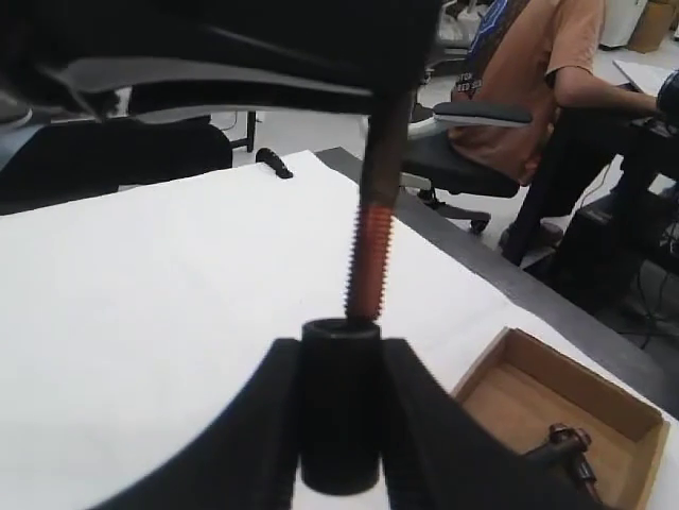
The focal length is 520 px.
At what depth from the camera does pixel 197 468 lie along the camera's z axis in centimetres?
6.9

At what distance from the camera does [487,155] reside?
5.160 ft

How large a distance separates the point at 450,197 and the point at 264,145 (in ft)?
2.905

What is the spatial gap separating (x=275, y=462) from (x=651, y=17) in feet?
15.678

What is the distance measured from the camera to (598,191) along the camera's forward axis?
1816 millimetres

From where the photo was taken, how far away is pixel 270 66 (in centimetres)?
10.7

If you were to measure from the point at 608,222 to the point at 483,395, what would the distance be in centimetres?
125.7

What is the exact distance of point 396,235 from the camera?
0.697 meters

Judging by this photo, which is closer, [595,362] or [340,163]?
[595,362]

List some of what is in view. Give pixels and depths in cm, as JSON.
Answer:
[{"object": "bolt", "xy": [372, 255], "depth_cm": 12.4}, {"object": "cardboard box", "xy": [562, 409], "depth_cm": 49.6}, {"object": "white table", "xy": [160, 298], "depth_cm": 53.2}, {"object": "black sleeve", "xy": [340, 425], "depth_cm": 10.7}]

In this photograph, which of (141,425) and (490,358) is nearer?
(141,425)

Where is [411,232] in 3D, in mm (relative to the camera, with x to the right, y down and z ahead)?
(99, 0, 708)

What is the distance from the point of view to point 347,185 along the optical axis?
783mm

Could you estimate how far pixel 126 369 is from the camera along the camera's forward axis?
457 millimetres

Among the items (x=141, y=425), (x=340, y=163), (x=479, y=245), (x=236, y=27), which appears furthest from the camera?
(x=340, y=163)

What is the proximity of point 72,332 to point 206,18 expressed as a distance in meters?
0.456

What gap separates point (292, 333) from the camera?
1.713 feet

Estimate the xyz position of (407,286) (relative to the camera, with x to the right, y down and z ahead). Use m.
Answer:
(0.082, 0.064, 0.611)
